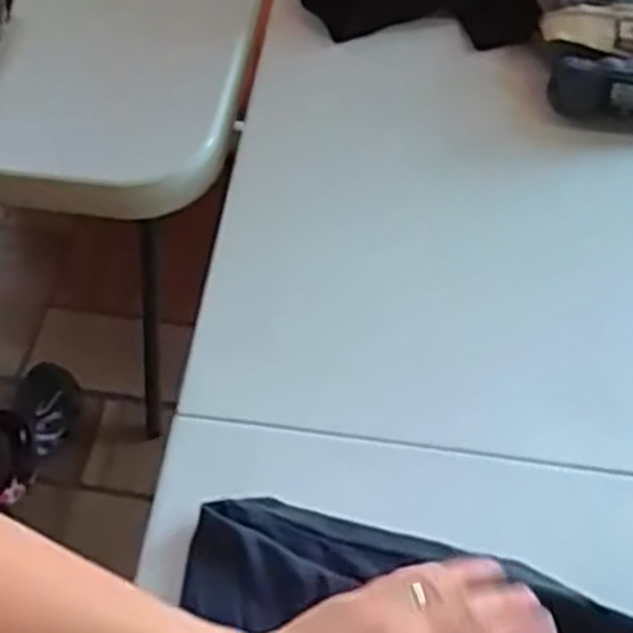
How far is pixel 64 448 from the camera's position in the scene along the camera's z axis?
51.99 inches

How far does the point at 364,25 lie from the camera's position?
0.769 meters

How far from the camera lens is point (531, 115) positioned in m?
0.718

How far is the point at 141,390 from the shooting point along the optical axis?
139.0 centimetres

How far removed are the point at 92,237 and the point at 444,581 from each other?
3.609 feet

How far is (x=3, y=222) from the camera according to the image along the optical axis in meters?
1.473

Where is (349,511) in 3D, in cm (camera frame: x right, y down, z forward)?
(1.8, 11.6, 54.2)

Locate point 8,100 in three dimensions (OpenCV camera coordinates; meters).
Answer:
(-0.268, -0.189, 0.716)

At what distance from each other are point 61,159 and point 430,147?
31.8 centimetres

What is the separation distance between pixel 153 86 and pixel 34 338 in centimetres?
82.1

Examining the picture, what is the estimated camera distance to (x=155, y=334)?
1407mm

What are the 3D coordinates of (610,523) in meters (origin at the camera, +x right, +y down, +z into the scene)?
(0.173, 0.120, 0.546)

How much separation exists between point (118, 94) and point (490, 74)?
0.326 m

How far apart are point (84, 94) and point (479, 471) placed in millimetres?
456

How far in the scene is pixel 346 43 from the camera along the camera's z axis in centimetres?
76.8

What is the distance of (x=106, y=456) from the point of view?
4.366 ft

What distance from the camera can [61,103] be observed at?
724 millimetres

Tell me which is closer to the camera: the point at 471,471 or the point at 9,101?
the point at 471,471

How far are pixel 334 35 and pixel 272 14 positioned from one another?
7.8 cm
